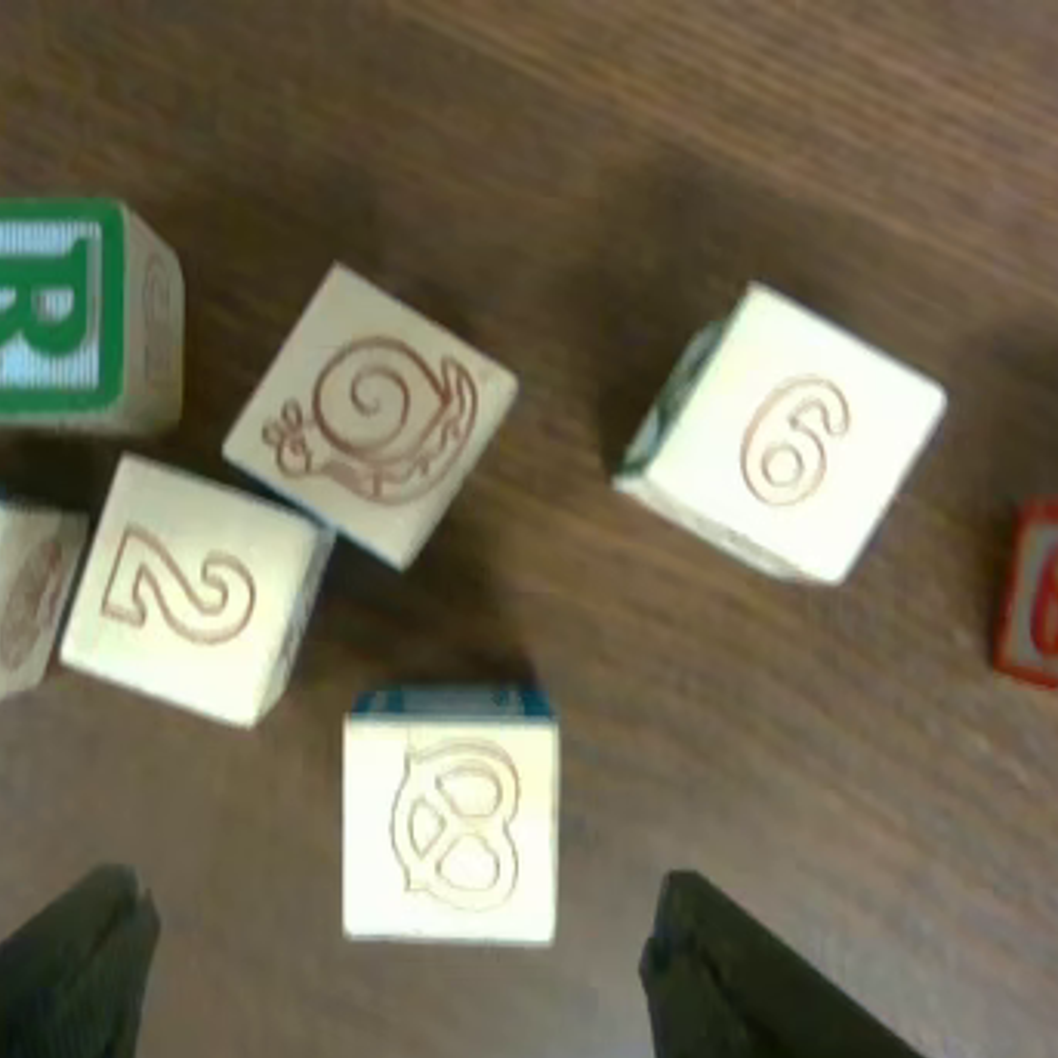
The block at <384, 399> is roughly 3.0 cm across.
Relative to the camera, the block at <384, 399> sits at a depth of 13.7 cm.
